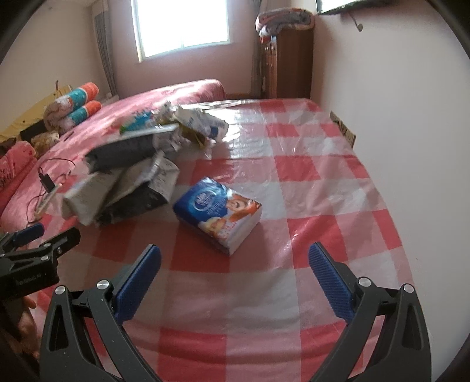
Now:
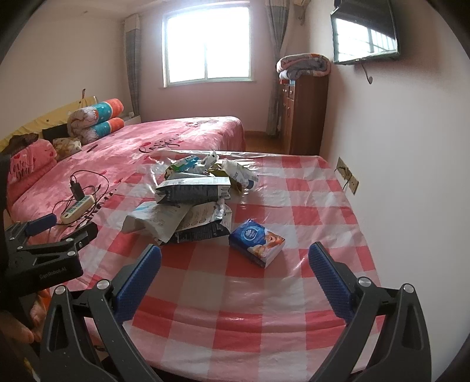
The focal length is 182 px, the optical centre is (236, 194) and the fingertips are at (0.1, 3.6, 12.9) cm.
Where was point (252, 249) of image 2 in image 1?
[205, 226]
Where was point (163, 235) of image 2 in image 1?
[85, 215]
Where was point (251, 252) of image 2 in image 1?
[204, 231]
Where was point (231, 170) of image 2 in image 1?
[183, 116]
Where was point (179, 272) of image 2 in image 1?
[114, 266]
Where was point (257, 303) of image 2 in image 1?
[216, 316]
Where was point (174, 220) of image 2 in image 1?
[99, 192]
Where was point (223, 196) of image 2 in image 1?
[163, 148]
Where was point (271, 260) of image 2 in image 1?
[239, 241]
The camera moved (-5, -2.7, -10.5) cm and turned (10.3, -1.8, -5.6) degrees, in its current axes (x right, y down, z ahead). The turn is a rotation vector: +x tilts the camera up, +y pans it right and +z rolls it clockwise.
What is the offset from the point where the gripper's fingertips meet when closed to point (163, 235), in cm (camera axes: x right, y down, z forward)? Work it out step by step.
Match in image 1: (85, 215)
Lens distortion: too large to triangulate
Estimated depth ~ 24.3 cm
Right of the camera ~ -10.6 cm
Down from the camera ~ 5.8 cm
Offset = (right, down, depth) - fingertips = (-10.6, 5.8, 24.3) - (0.1, 3.6, 12.9) = (-10.7, 2.2, 11.4) cm
If I closed now, would that point be between the fingertips? no
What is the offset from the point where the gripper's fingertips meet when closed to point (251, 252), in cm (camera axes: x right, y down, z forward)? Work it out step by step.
Match in image 1: (204, 231)
Lens distortion: small
Corrected for the turn = (204, 231) rotated by (-10.3, 1.8, 5.6) degrees = (203, 263)
Shift in x = 203 - 251 = -48 px
Pixels from centre = 203 - 236 = -33 px
Depth = (focal length * move right - pixels from centre * move ahead) / shift = (182 * (-5) - (-33) * (-10.5)) / (-48) = (-910 - 346.5) / (-48) = -1256.5 / (-48) = 26.2 cm
Right of the camera ~ 2.2 cm
Down from the camera ~ 8.7 cm
Offset = (right, down, depth) - fingertips = (2.2, 8.7, 26.2) - (0.1, 3.6, 12.9) = (2.1, 5.1, 13.3) cm
If I closed now, would that point be between the fingertips? no
